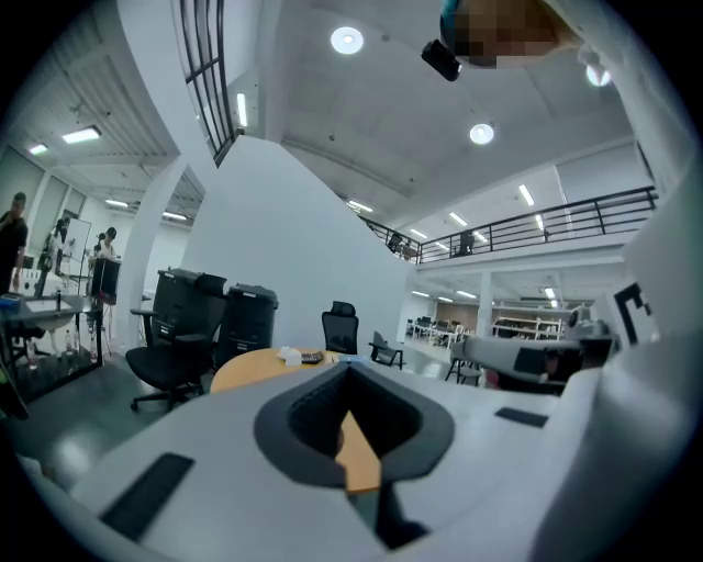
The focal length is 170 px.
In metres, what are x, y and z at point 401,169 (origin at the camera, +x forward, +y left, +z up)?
(4.111, -1.412, 3.190)

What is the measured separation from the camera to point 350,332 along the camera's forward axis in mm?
1885

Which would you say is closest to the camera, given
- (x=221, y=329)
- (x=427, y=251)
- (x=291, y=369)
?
(x=291, y=369)

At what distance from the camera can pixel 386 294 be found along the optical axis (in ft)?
9.87

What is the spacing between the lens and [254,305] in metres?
1.57

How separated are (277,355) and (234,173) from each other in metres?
2.57

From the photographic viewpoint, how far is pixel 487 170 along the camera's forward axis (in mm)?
2816

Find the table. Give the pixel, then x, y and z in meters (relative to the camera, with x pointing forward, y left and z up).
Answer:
(247, 371), at (0.589, 0.446, -0.389)

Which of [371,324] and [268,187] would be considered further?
[371,324]

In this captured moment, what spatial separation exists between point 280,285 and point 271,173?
1713 millimetres

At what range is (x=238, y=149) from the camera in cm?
186.6

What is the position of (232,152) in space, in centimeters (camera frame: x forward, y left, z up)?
(182.3, 183.4, 198.4)

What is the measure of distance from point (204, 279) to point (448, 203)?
514.0 cm

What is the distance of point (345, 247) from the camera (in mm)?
2642

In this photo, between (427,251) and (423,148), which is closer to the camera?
(423,148)

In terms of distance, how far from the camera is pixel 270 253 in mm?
2108

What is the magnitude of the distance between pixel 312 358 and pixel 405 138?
471.8 centimetres

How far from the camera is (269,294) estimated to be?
1.72 metres
